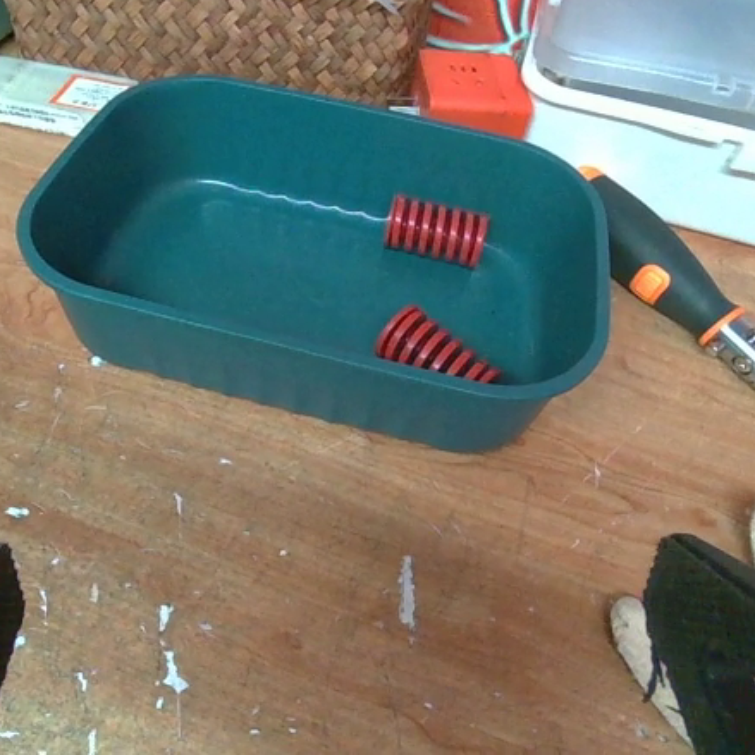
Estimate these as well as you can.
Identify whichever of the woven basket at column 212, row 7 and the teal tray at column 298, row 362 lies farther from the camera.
the woven basket

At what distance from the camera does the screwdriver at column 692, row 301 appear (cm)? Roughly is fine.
34 centimeters

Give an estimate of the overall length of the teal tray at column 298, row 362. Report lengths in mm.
244 millimeters

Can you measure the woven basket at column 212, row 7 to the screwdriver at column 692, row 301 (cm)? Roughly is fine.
31 centimeters

